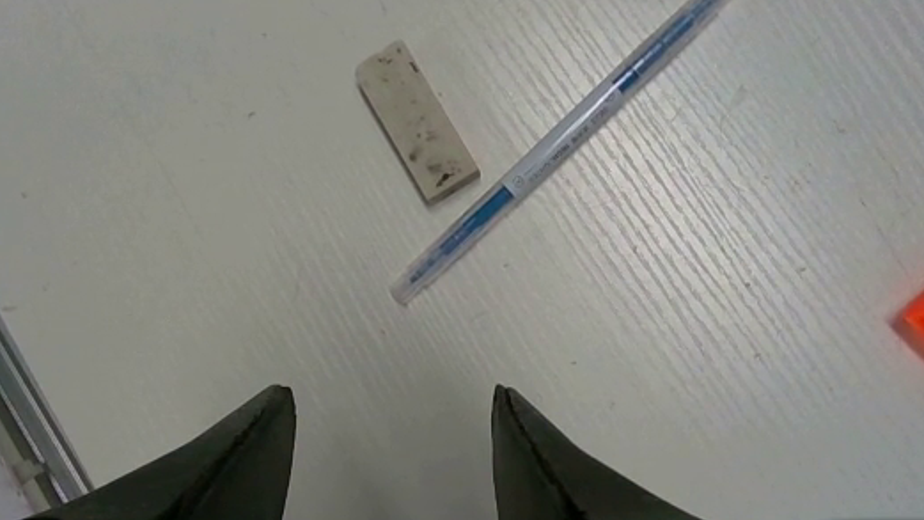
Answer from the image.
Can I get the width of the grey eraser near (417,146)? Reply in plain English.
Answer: Looks like 2.1 cm.
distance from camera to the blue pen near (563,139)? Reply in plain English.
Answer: Around 23.5 cm.
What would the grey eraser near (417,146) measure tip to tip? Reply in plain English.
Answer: I'd guess 5.6 cm.
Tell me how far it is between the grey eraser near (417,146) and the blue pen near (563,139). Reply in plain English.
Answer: Best guess: 4.9 cm.
